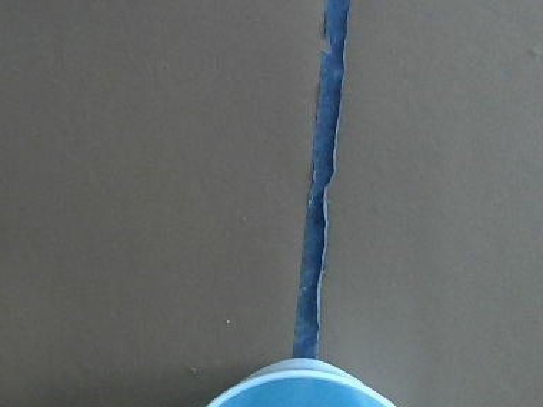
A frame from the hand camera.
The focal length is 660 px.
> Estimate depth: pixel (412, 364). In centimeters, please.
About 26.0 cm.
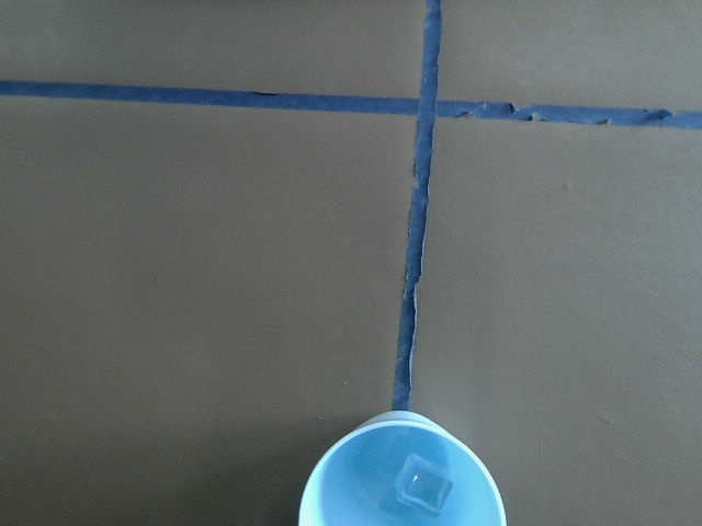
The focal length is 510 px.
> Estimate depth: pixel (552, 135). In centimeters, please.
About 28.2 cm.
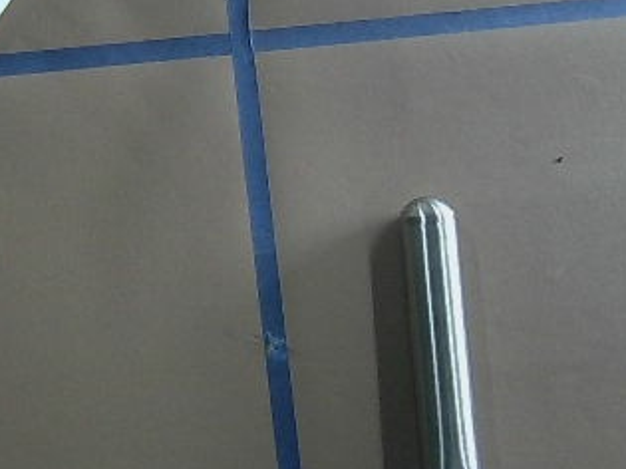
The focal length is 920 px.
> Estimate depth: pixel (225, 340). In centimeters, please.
About 39.9 cm.
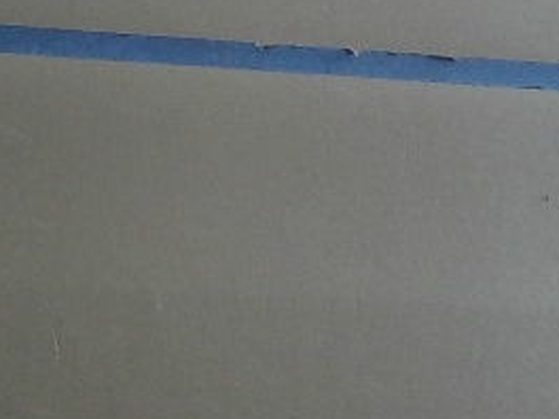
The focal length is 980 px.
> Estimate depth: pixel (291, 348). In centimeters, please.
About 28.6 cm.
